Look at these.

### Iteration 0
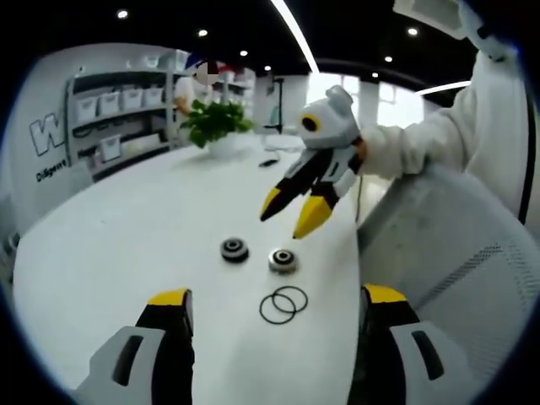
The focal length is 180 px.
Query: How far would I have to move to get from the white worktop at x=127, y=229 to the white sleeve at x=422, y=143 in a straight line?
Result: Approximately 60.8 cm.
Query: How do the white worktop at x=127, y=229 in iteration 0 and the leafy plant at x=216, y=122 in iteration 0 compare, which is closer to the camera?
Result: The white worktop.
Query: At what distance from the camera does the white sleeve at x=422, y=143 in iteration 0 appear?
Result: Approximately 21.2 cm.

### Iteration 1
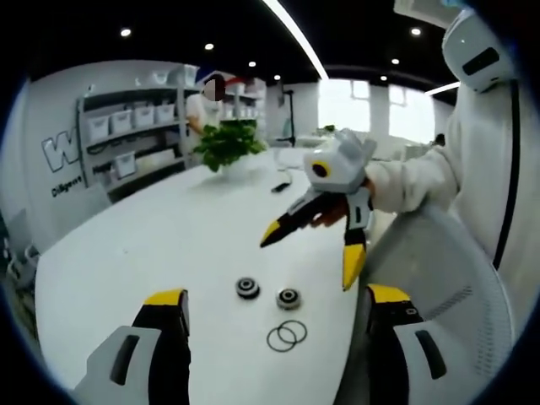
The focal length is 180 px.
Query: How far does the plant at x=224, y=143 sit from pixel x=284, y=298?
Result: Approximately 71.8 cm.
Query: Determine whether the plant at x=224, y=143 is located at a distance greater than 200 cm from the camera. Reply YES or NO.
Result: NO.
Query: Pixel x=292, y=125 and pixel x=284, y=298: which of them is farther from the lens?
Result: Pixel x=292, y=125.
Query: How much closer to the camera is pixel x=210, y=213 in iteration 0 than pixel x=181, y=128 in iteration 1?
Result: 175.7 cm.
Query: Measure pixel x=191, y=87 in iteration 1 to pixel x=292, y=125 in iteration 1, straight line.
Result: Approximately 166.4 cm.
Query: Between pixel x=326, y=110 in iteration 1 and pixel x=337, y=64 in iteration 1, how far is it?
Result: Approximately 150.3 cm.
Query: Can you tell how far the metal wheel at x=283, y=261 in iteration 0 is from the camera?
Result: Approximately 24.2 cm.
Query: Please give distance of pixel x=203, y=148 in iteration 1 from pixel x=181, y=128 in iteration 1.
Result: Approximately 187.9 cm.
